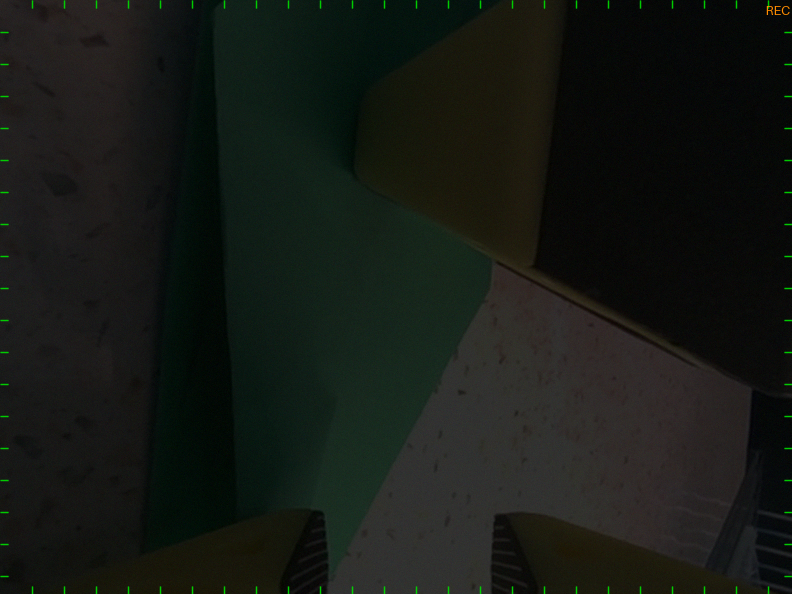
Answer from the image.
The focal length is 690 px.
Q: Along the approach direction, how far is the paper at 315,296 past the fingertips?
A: 3 cm
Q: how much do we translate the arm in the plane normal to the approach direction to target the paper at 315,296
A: 2 cm to the left, 2 cm up
